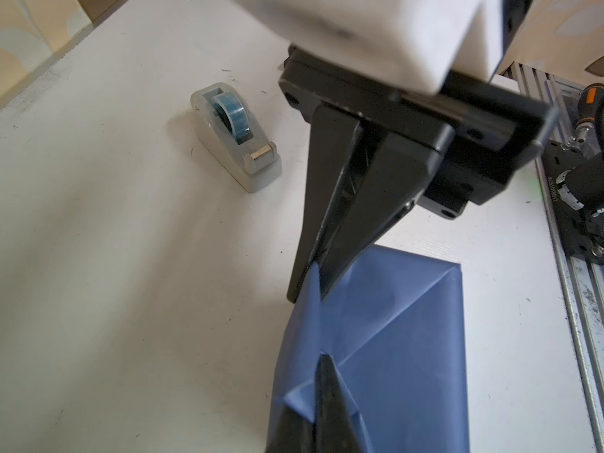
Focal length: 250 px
> Camera-to-spot at column 37, row 262 range (cm)? Tell me briefly.
Depth: 24.7 centimeters.
> How far are the spot at column 430, row 176 and the spot at column 31, row 341 from each other (cm)? Tell me briefly.
That's roughly 31.7 centimeters.
> How far from the camera would you say the spot at column 31, row 341 is (cm)? Tell me briefly.
It's about 22.1 centimeters away.
> Measure how far the spot at column 384, row 122 and the spot at column 107, row 346 are from each other. Measure in cm. Tell me briefly.
27.0 centimeters
> Could you estimate how far the spot at column 545, row 413 is from the camera (cm)? Answer in a sentence.
The camera is 23.5 centimeters from the spot at column 545, row 413.
> Not the pixel distance, the real one: how far is the spot at column 37, row 262 from the spot at column 93, row 104 (cm)? Tell me briefly.
Roughly 19.5 centimeters in a straight line.
> Of the two, the spot at column 93, row 104 and the spot at column 107, row 346, which is closest to the camera? Tell me briefly.
Going with the spot at column 107, row 346.
> what depth is the spot at column 430, row 176 at
Measure in cm. Tell me briefly.
Close to 8.8 centimeters.
